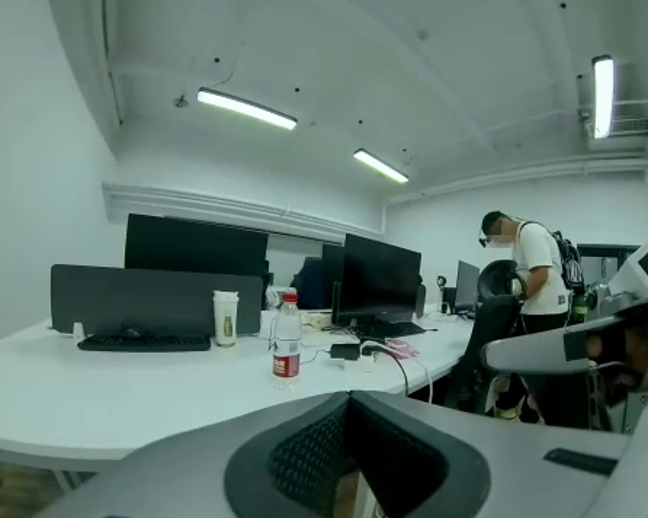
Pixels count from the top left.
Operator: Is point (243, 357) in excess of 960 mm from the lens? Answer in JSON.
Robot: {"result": false}
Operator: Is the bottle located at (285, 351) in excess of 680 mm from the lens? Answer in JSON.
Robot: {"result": false}
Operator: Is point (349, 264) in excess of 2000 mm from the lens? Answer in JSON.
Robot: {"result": false}
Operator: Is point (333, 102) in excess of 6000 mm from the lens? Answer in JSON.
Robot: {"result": false}
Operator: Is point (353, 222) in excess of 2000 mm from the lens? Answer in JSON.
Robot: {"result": true}
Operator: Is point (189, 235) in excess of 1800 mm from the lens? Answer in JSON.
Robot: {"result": false}
